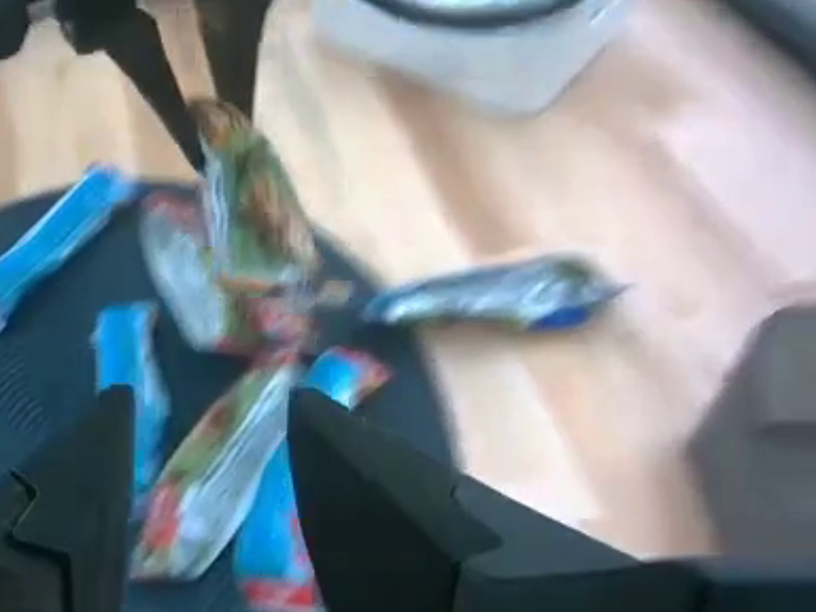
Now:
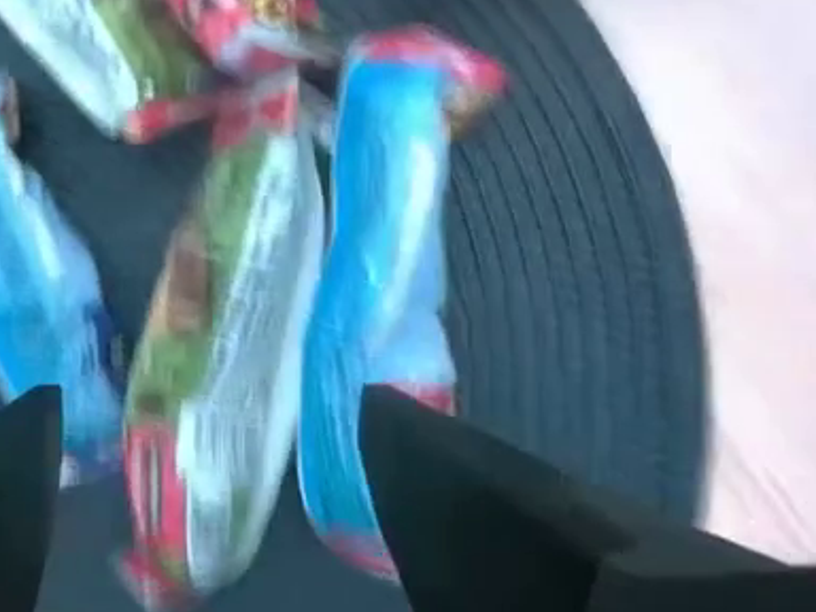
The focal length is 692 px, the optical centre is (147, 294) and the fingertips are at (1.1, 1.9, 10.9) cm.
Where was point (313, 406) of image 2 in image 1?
[255, 517]
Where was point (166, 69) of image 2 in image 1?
[237, 329]
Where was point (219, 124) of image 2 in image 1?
[254, 360]
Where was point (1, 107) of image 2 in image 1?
[150, 318]
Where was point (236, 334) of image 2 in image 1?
[231, 456]
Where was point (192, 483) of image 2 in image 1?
[183, 522]
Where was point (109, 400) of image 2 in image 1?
[153, 470]
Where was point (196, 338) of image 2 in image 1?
[211, 448]
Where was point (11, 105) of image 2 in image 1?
[154, 319]
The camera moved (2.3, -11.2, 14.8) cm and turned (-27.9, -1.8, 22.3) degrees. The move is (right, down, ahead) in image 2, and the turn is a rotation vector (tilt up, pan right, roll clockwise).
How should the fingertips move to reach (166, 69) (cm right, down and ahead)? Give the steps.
Same point in image 1: (237, 329)
Lens distortion: small
Corrected for the turn = (237, 329) rotated by (27.9, 1.8, -22.3) degrees = (207, -69)
Parallax in y = -69 − 69 = -138 px
Pixels from centre = -69 − 294 = -363 px
Depth = (focal length × move down − pixels from centre × move ahead) ÷ parallax = (692 × (-11.2) − (-363) × 14.8) ÷ (-138) = (-7750.4 − (-5372.4)) ÷ (-138) = -2378 ÷ (-138) = 17.2 cm
Right of the camera = (x − centre x) × depth ÷ focal length = (166 − 147) × 17.2 ÷ 692 = 0.5 cm
Down from the camera = (y − centre y) × depth ÷ focal length = (69 − 294) × 17.2 ÷ 692 = -5.6 cm
From the fingertips = (right, down, depth) − fingertips = (0.5, -5.6, 17.2) − (1.1, 1.9, 10.9) = (-0.6, -7.5, 6.3) cm
Is that point where the fingertips would close? no
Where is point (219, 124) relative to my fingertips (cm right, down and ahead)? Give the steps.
Same point in image 1: (254, 360)
Lens distortion: small
Corrected for the turn = (254, 360) rotated by (27.9, 1.8, -22.3) degrees = (236, -41)
Parallax in y = -41 − 124 = -165 px
Pixels from centre = -41 − 294 = -335 px
Depth = (focal length × move down − pixels from centre × move ahead) ÷ parallax = (692 × (-11.2) − (-335) × 14.8) ÷ (-165) = (-7750.4 − (-4958)) ÷ (-165) = -2792.4 ÷ (-165) = 16.9 cm
Right of the camera = (x − centre x) × depth ÷ focal length = (219 − 147) × 16.9 ÷ 692 = 1.8 cm
Down from the camera = (y − centre y) × depth ÷ focal length = (124 − 294) × 16.9 ÷ 692 = -4.2 cm
From the fingertips = (right, down, depth) − fingertips = (1.8, -4.2, 16.9) − (1.1, 1.9, 10.9) = (0.7, -6.1, 6.0) cm
Is that point where the fingertips would close? no
